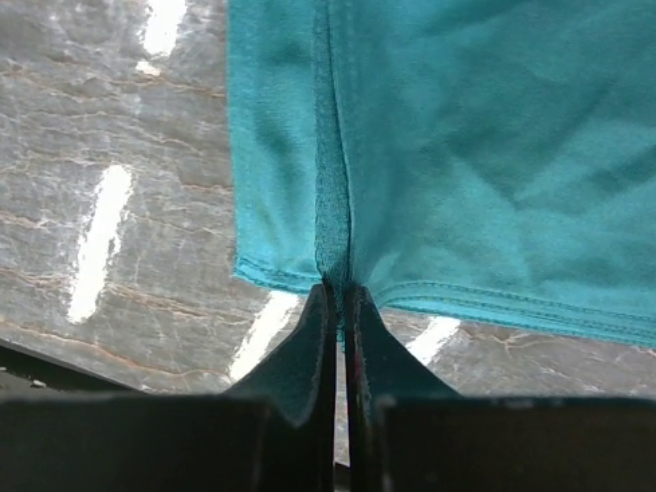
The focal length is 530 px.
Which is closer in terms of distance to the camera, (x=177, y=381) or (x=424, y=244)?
(x=424, y=244)

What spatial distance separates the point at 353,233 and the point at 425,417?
12.6 centimetres

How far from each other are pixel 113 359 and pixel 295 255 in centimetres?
11.0

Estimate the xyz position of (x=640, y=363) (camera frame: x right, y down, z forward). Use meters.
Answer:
(0.124, 0.047, 0.203)

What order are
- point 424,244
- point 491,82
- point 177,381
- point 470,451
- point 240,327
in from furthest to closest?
point 177,381 > point 240,327 > point 424,244 > point 491,82 > point 470,451

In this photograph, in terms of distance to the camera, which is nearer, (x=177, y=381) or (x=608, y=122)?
(x=608, y=122)

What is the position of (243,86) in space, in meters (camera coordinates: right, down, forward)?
(-0.024, -0.046, 0.150)

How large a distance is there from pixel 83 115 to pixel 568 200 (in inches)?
6.04

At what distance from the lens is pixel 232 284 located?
20.1cm

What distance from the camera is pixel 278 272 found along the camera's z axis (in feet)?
0.623

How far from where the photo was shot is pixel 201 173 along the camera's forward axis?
0.561 feet

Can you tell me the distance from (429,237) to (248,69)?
0.079 meters

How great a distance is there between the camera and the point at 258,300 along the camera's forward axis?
0.204 m

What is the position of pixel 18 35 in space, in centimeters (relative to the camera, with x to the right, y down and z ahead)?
(-8.8, -6.0, 14.9)

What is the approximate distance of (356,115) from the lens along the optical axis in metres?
0.152

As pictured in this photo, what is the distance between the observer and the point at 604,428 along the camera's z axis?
0.105 ft

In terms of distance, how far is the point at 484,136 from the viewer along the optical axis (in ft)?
0.501

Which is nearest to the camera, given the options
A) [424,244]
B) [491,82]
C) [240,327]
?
[491,82]

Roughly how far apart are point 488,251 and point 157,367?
15.2 centimetres

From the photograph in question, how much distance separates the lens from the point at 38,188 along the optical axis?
182 millimetres

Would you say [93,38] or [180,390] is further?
[180,390]

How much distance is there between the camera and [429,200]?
0.168 m

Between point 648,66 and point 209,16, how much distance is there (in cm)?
11.9
